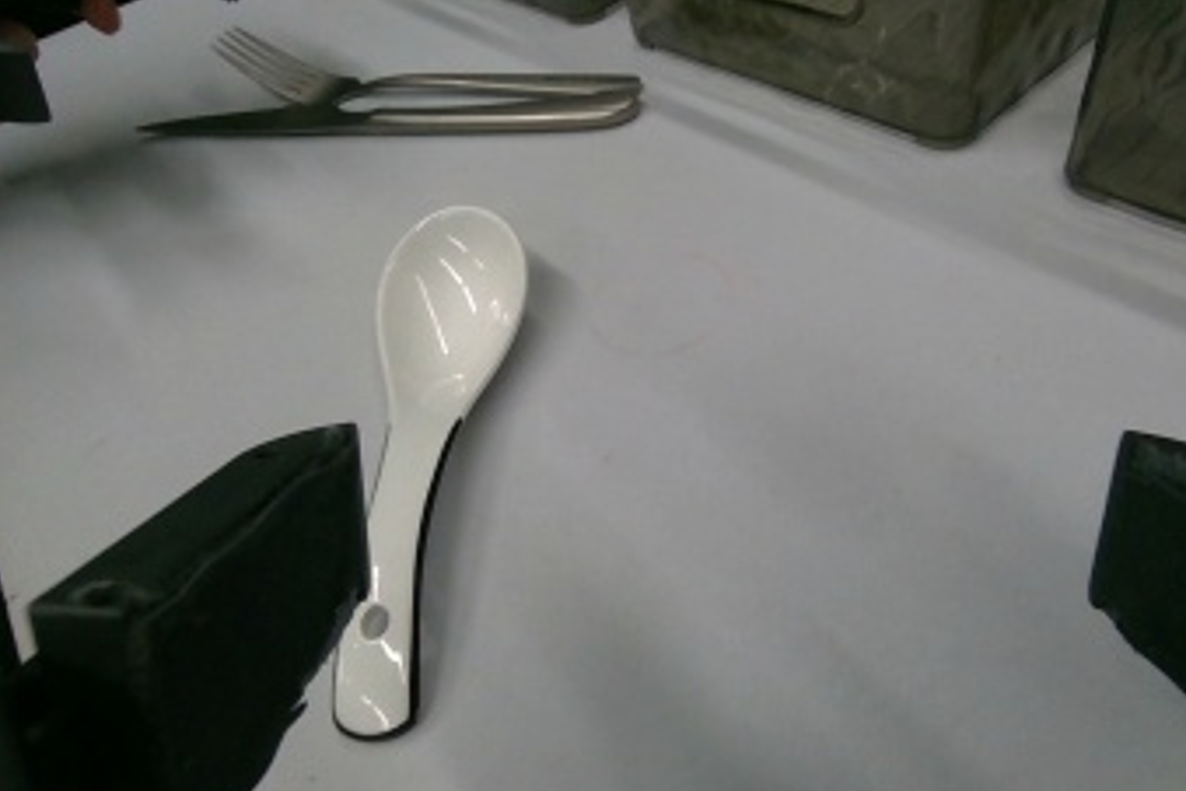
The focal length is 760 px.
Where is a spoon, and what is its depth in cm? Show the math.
Position in the image: (453, 288)
Opposite edges: (337, 723), (474, 209)
Apparent size = sqrt((474 - 337)**2 + (723 - 209)**2) = 532 px
Physical size ~ 13.0 cm
Depth = focal length * physical size / apparent size = 760 * 13.0 / 532 = 18.6 cm
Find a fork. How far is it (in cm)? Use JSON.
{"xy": [302, 85], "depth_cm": 33.8}
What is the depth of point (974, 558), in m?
0.144
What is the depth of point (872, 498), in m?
0.156
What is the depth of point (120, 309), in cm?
25.7
